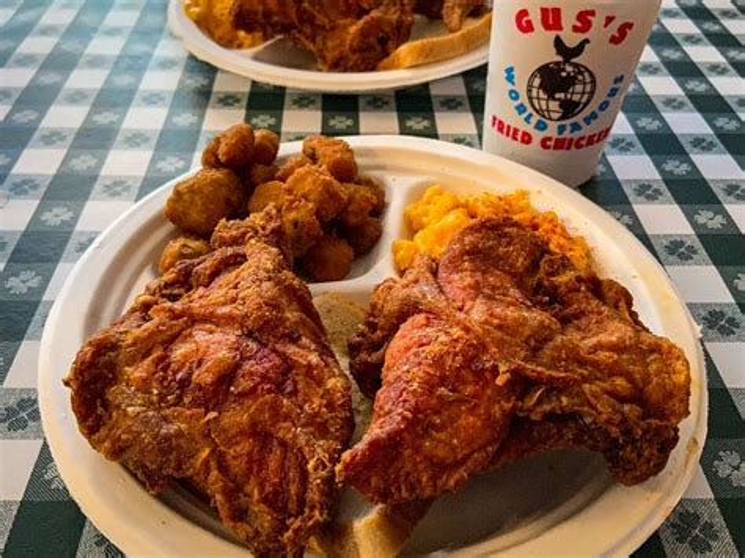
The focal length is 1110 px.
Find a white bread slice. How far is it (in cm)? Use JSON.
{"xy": [439, 43], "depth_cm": 59.6}
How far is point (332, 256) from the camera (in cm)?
47.3
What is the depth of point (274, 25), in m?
0.61
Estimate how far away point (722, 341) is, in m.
0.47
